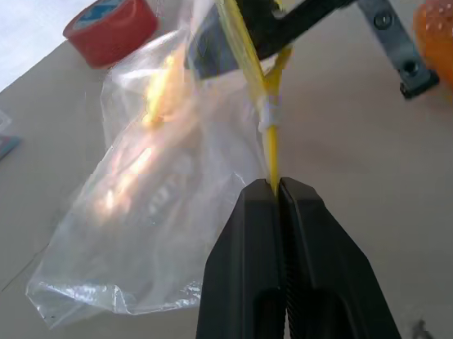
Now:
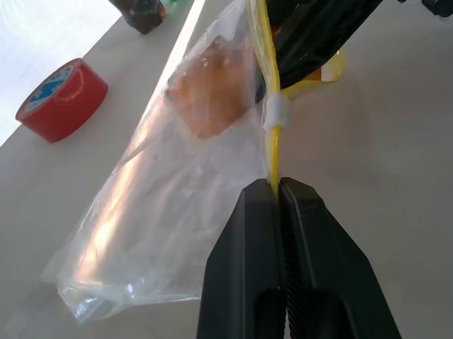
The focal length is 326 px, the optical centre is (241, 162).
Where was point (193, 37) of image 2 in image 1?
out of view
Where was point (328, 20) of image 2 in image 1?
moved
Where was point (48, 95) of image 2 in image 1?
[98, 18]
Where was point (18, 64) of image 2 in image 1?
out of view
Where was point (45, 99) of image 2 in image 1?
[94, 21]
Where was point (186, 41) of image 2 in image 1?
out of view
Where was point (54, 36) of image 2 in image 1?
out of view
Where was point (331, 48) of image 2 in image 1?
moved
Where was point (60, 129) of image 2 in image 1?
[104, 55]
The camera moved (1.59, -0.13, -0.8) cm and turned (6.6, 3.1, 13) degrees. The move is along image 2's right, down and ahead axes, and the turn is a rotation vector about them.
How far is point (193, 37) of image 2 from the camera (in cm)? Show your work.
In image 1: out of view, so can't triangulate
Depth: about 39.0 cm
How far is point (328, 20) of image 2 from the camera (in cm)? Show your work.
In image 1: it moved, so can't triangulate
Depth: about 13.5 cm
